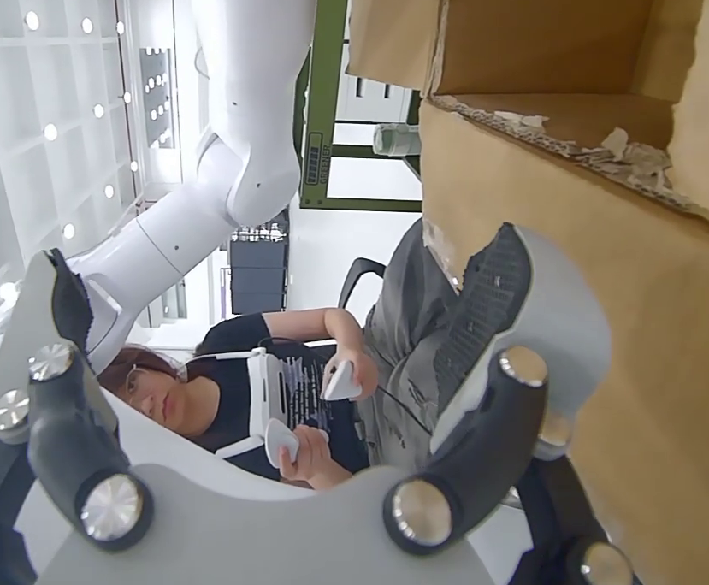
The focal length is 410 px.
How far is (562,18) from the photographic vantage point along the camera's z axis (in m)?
0.280

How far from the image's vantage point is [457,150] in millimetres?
246

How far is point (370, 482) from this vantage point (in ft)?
0.219

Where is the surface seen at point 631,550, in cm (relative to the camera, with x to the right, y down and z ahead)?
(9.8, 9.2, 16.5)

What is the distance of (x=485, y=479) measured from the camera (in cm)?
7.2

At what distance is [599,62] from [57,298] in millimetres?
378

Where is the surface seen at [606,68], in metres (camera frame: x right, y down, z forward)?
(0.192, -0.167, 0.308)

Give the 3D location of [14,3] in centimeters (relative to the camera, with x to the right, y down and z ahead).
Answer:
(-422.7, -357.8, 384.9)

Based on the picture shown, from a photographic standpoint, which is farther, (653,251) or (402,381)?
(402,381)

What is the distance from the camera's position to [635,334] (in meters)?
0.146

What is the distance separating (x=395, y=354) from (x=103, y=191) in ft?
23.155

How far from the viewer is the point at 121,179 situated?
21.405 ft

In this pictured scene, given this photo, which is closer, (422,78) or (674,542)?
(674,542)

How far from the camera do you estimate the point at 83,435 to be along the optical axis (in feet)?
0.213

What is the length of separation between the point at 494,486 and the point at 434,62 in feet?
0.923

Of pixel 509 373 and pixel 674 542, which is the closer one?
pixel 509 373

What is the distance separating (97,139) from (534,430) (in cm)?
753.4

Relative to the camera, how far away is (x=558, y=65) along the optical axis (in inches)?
11.75

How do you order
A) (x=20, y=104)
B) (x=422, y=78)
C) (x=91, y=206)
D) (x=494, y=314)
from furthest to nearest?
1. (x=91, y=206)
2. (x=20, y=104)
3. (x=422, y=78)
4. (x=494, y=314)

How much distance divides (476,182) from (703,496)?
158 millimetres

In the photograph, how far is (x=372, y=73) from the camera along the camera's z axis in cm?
33.5

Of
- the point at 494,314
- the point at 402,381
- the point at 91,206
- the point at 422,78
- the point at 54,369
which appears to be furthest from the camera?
the point at 91,206

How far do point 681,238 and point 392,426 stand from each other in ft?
2.498
